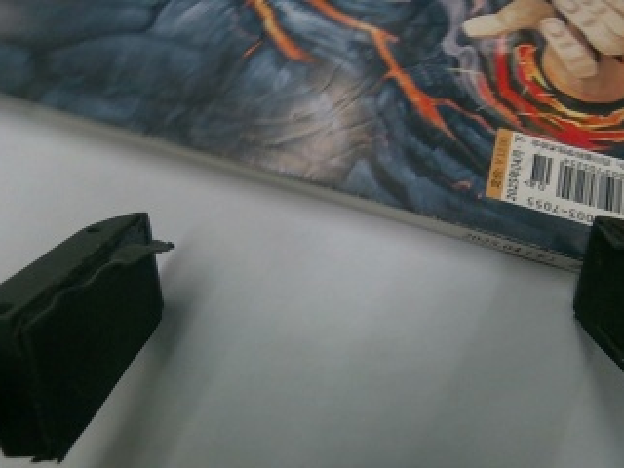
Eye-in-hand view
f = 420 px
> between the spot at (86,164) and the spot at (410,406) which is further from camera
A: the spot at (86,164)
B: the spot at (410,406)
A: the spot at (86,164)
> Along the viewing direction, how far away is the spot at (623,289)?
A: 5cm
B: 7cm
B: 7cm
> From where this photo was taken, how far away is the spot at (291,342)?
A: 15cm
B: 9cm
C: 24cm
B: 9cm
